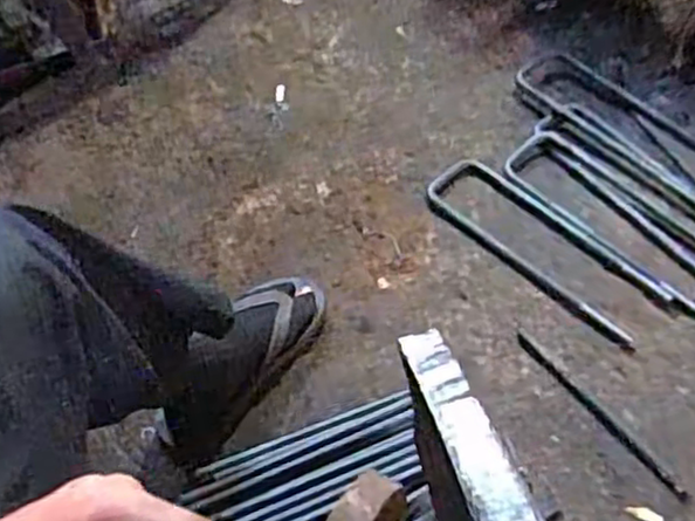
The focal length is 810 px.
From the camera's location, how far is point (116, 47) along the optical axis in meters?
1.324

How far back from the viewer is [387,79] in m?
1.342

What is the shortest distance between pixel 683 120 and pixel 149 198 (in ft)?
2.654

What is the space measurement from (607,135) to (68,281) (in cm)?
94.4

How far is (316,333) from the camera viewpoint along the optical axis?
1.028 meters

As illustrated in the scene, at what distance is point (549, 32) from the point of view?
1354 millimetres

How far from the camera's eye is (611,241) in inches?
45.45

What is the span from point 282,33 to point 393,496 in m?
0.906

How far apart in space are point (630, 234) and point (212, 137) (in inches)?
24.97

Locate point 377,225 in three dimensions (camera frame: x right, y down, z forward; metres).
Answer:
(0.043, -0.049, 1.173)

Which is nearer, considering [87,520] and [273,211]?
[87,520]

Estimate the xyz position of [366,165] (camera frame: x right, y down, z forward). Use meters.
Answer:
(0.029, -0.140, 1.226)

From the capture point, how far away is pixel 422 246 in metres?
1.146

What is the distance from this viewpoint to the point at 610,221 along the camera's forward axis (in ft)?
3.851

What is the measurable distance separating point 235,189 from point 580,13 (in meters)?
0.631

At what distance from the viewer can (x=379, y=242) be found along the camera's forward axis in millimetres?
1156

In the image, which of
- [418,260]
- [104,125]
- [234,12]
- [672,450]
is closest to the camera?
[672,450]

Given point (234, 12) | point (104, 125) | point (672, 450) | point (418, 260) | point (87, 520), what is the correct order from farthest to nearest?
point (234, 12)
point (104, 125)
point (418, 260)
point (672, 450)
point (87, 520)

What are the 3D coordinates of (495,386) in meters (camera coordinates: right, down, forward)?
(0.188, 0.161, 1.017)

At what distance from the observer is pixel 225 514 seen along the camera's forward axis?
2.903ft

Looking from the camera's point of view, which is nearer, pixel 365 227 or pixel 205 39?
pixel 365 227

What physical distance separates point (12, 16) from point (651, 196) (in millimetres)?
1021

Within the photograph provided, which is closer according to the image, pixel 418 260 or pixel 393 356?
pixel 393 356
